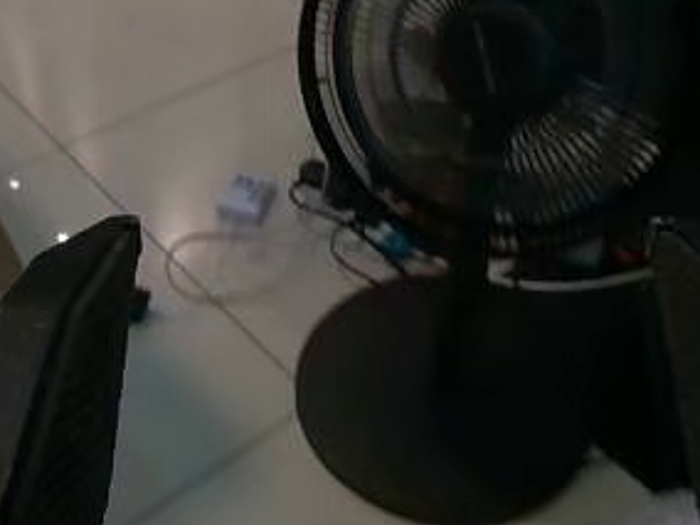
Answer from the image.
**Question:** what is distance of point <353, 168> to the camera
Measure in cm.
**Answer:** 83.2 centimeters.

**Question:** Looking at this photo, what's the depth of point <444, 405>, in cm?
**Answer:** 107.2 centimeters.

**Question:** How far away does point <301, 489> sit from the point where this was shot, in cm?
**Answer:** 100.8 centimeters.

**Question:** What's the distance to point <191, 494> from the camera position, in cm?
**Answer:** 99.5 centimeters.

**Question:** which is nearer, point <299, 230> or point <400, 489>
**Answer:** Point <400, 489>.

